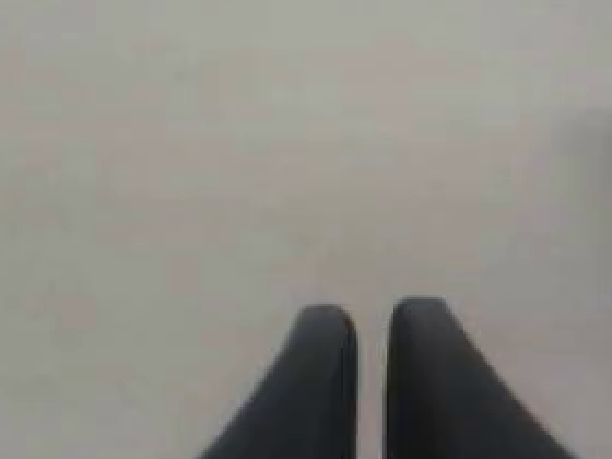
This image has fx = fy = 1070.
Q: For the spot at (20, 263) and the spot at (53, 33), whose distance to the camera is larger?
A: The spot at (53, 33).
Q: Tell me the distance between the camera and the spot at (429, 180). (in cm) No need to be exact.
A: 43 centimetres.
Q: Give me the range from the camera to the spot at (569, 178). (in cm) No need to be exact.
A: 43 centimetres.
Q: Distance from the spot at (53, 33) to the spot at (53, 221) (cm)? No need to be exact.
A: 15 centimetres.
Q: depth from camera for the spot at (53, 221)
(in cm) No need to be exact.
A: 42 centimetres.
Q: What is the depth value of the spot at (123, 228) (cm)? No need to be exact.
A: 42 centimetres.
